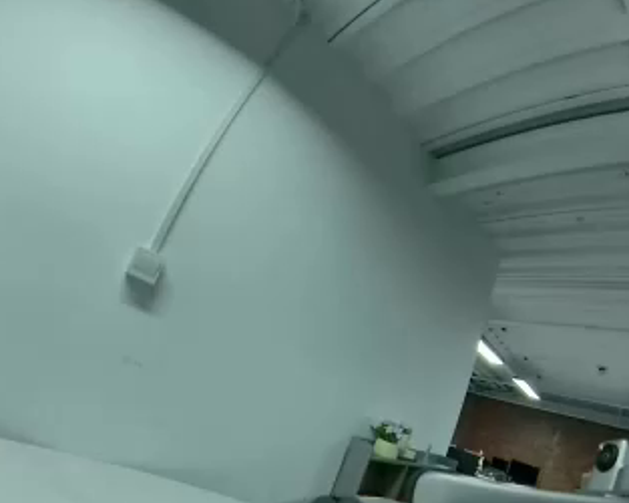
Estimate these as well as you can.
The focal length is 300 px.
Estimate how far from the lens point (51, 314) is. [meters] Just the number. 0.651
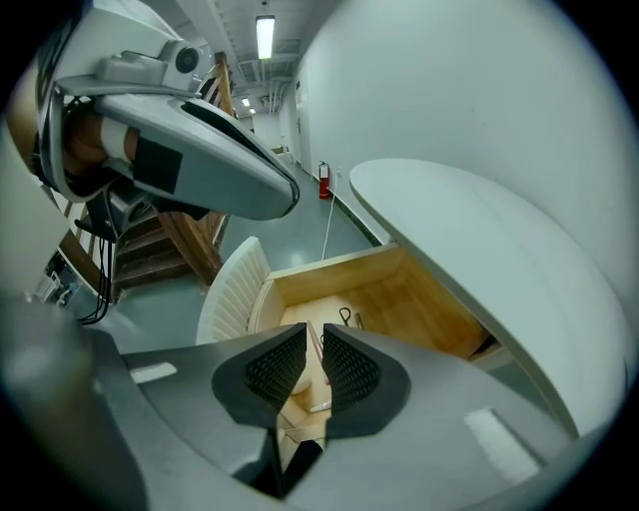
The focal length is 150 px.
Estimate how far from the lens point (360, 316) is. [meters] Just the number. 0.269
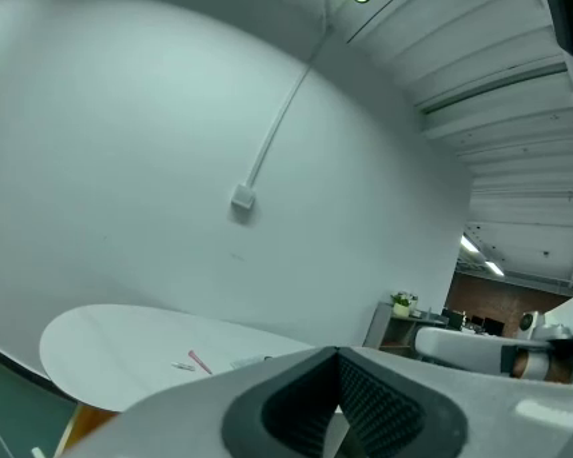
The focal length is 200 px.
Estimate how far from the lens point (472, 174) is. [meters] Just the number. 1.484
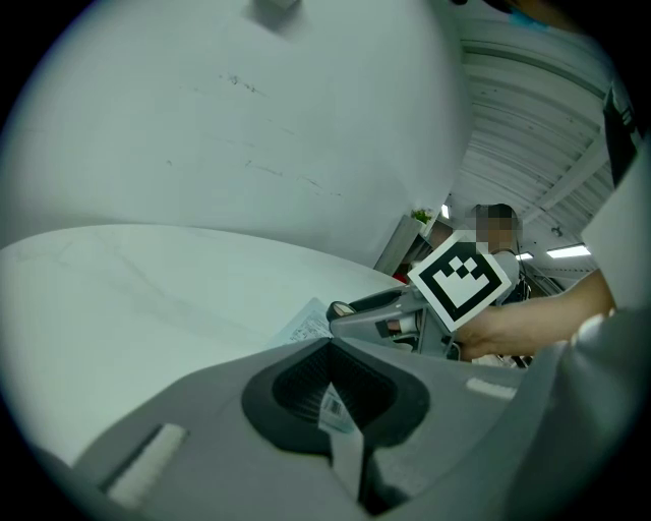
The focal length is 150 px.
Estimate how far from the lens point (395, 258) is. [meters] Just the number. 0.897
